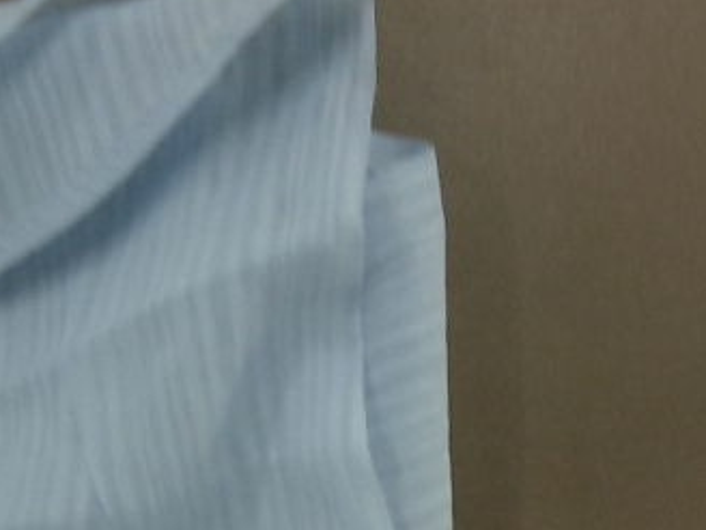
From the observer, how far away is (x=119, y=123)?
0.22m

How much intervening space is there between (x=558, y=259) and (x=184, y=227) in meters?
0.08

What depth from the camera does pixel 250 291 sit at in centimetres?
21.3

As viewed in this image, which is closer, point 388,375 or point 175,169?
point 388,375

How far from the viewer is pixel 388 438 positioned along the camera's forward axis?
196 mm

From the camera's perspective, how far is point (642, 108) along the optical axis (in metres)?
0.23

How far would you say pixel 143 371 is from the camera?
0.21 meters

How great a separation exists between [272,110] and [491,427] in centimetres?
8.4

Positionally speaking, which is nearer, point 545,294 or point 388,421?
point 388,421

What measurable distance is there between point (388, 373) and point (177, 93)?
8.0 centimetres

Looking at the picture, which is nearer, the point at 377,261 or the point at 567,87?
the point at 377,261

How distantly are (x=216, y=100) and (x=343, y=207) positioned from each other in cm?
4.2

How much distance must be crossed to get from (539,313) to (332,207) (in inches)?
1.99

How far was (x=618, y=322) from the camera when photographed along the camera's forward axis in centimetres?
21.6

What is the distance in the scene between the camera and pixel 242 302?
214mm

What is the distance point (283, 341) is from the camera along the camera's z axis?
0.20 meters

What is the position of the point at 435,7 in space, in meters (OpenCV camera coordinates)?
(0.018, -0.057, 0.231)

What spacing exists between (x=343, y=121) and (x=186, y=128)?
0.04m

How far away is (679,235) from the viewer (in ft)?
0.72

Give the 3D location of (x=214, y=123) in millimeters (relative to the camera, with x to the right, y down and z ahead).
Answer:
(-31, -31, 223)

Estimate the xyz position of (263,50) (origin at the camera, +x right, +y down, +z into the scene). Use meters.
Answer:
(-0.020, -0.047, 0.222)
